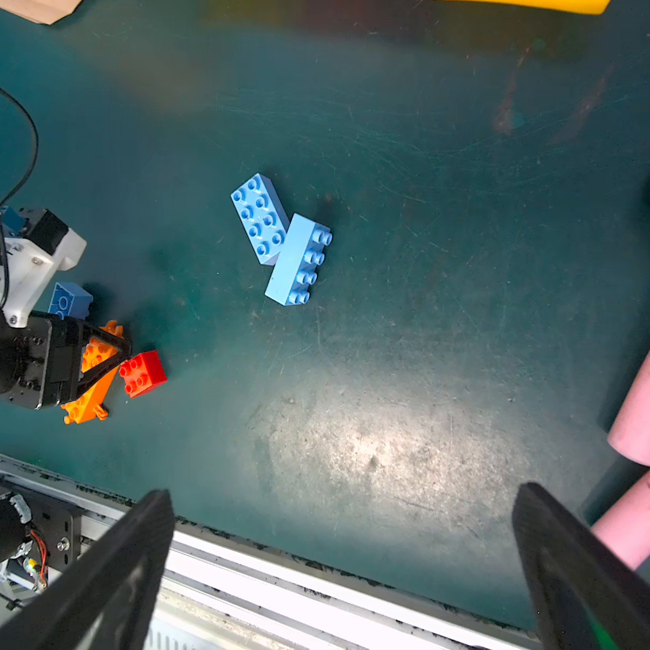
After rotating the image 180 degrees, would the light blue brick at <300, 258> be shown higher than the small red lego at <141, 371>? -> no
Which way should the camera turn, left or right, for the small red lego at <141, 371> to leave the frame before whatever is at the centre of the current view does? -> right
Starting at the small red lego at <141, 371> and applying the offset to the light blue brick at <300, 258> twice, on which side of the light blue brick at <300, 258> do you land, left or right? -> right
